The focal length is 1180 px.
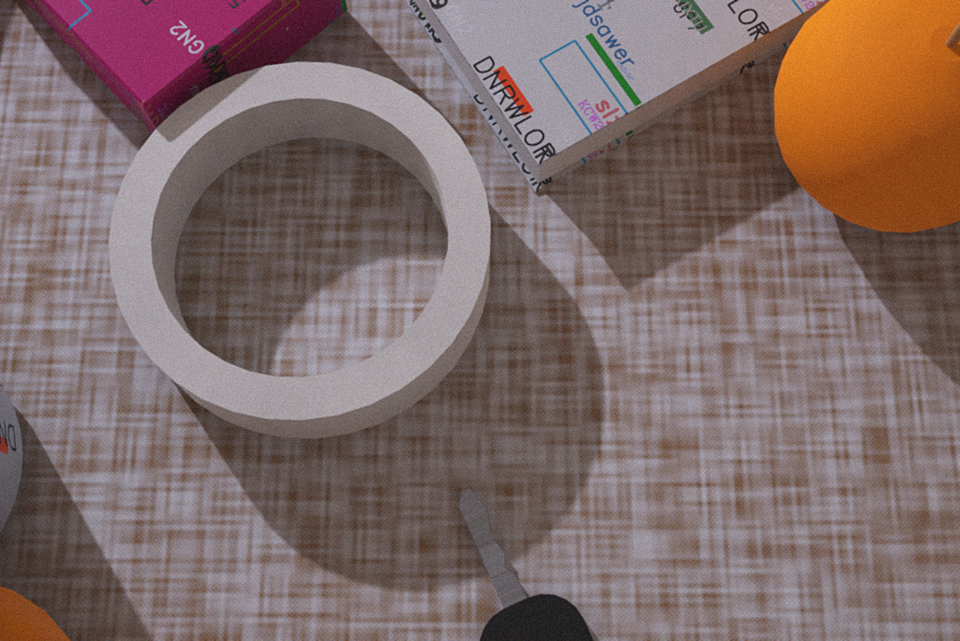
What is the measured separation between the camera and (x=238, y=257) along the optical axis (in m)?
0.325

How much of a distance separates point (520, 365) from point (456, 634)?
0.072 m

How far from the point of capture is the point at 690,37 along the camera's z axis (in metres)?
0.323

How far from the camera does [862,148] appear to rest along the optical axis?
28.2 centimetres

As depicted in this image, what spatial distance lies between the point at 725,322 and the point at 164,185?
153 millimetres

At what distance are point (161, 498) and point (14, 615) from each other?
5.7cm

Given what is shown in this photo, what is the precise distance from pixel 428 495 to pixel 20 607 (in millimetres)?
101

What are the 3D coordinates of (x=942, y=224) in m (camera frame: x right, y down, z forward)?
(0.117, -0.024, 0.299)

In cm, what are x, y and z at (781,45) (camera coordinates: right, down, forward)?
(8.8, -8.0, 34.3)

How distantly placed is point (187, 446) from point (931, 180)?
0.198 m

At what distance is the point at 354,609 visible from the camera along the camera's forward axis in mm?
299

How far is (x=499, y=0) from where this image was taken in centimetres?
32.6

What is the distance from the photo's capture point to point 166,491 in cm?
30.7

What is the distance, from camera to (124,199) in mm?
304

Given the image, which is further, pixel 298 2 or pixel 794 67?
pixel 298 2

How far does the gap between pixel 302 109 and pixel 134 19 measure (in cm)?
5.0

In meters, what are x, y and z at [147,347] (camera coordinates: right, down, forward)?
(-0.083, 0.007, 0.293)

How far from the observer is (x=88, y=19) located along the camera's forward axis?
313 mm

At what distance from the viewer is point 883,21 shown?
0.281 m

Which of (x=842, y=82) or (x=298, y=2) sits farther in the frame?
(x=298, y=2)
